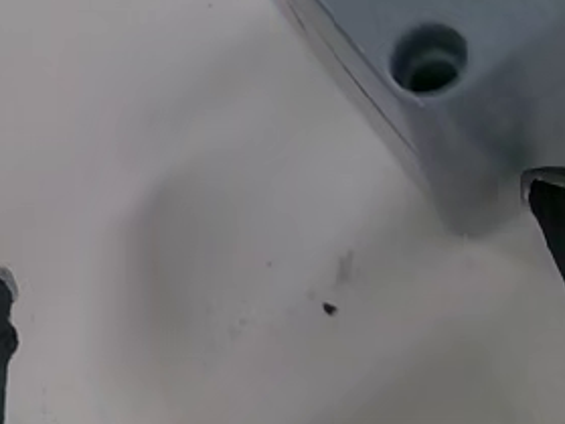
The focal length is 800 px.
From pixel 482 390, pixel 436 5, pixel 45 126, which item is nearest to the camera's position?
pixel 436 5

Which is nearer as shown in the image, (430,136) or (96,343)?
(430,136)

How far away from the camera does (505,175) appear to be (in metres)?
0.105

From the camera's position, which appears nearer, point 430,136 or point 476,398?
point 430,136

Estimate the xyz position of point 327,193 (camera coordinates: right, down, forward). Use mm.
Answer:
(7, -3, 131)

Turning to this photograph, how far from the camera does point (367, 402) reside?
0.120 meters

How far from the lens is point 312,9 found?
98mm

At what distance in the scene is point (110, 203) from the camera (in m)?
0.140

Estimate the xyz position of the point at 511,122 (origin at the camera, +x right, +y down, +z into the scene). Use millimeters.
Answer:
(26, -10, 92)

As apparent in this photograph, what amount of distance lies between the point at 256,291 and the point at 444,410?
3.4 centimetres

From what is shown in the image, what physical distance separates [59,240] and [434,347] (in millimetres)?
68

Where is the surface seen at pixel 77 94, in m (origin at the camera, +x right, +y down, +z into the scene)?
(-0.039, -0.023, 0.148)

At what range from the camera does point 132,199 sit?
139 millimetres

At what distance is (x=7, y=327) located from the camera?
0.331 feet

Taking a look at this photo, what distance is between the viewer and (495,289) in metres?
0.120

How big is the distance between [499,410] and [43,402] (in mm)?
73

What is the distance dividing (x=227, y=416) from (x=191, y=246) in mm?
29

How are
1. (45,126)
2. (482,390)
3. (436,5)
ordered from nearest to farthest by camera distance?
(436,5) → (482,390) → (45,126)

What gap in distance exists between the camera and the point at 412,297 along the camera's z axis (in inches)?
4.84

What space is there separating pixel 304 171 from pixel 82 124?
0.044 metres

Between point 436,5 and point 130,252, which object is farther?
point 130,252

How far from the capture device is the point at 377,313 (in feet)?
0.406

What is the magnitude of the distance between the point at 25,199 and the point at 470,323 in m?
0.082
